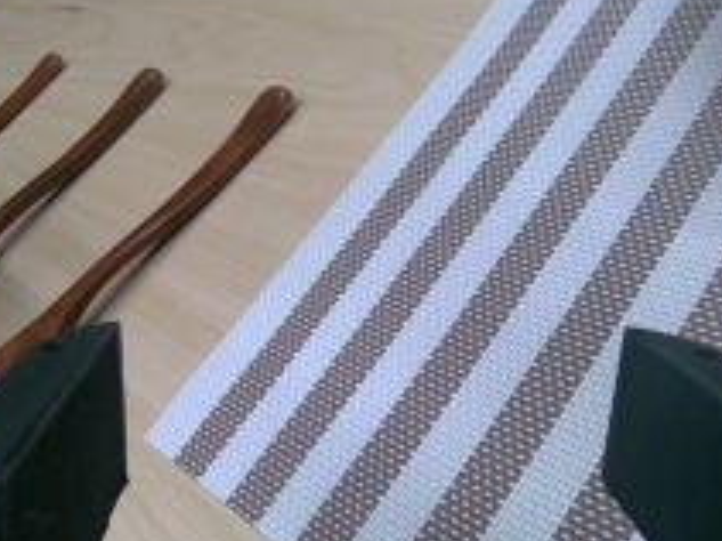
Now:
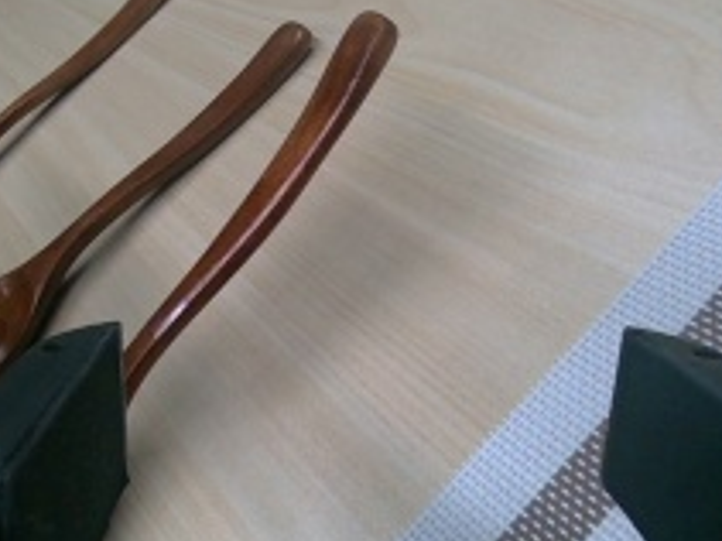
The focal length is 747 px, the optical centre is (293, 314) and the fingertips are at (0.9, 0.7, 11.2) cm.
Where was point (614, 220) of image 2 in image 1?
[352, 144]
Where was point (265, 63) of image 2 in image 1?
[128, 99]
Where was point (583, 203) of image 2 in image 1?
[335, 139]
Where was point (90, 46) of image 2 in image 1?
out of view
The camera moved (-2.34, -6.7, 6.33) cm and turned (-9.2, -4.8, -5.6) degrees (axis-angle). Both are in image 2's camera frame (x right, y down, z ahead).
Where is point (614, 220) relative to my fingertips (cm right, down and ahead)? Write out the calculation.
Same point in image 1: (352, 144)
Lens distortion: small
Corrected for the turn = (352, 144) rotated by (9.2, 4.8, 5.6) degrees = (444, 20)
Parallax in y = 20 − 220 = -200 px
Pixels from centre = 20 − 314 = -294 px
Depth = (focal length × move down − pixels from centre × move ahead) ÷ parallax = (747 × (-6.7) − (-294) × 6.33) ÷ (-200) = (-5004.9 − (-1861.02)) ÷ (-200) = -3143.88 ÷ (-200) = 15.7 cm
Right of the camera = (x − centre x) × depth ÷ focal length = (614 − 293) × 15.7 ÷ 747 = 6.7 cm
Down from the camera = (y − centre y) × depth ÷ focal length = (220 − 314) × 15.7 ÷ 747 = -2.0 cm
From the fingertips = (right, down, depth) − fingertips = (6.7, -2.0, 15.7) − (0.9, 0.7, 11.2) = (5.8, -2.7, 4.5) cm
Between the fingers? no
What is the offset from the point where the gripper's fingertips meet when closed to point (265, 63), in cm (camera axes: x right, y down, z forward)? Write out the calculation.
Same point in image 1: (128, 99)
Lens distortion: small
Corrected for the turn = (128, 99) rotated by (9.2, 4.8, 5.6) degrees = (213, -47)
Parallax in y = -47 − 63 = -110 px
Pixels from centre = -47 − 314 = -361 px
Depth = (focal length × move down − pixels from centre × move ahead) ÷ parallax = (747 × (-6.7) − (-361) × 6.33) ÷ (-110) = (-5004.9 − (-2285.13)) ÷ (-110) = -2719.77 ÷ (-110) = 24.7 cm
Right of the camera = (x − centre x) × depth ÷ focal length = (265 − 293) × 24.7 ÷ 747 = -0.9 cm
Down from the camera = (y − centre y) × depth ÷ focal length = (63 − 314) × 24.7 ÷ 747 = -8.3 cm
From the fingertips = (right, down, depth) − fingertips = (-0.9, -8.3, 24.7) − (0.9, 0.7, 11.2) = (-1.8, -9.0, 13.5) cm
Between the fingers? no
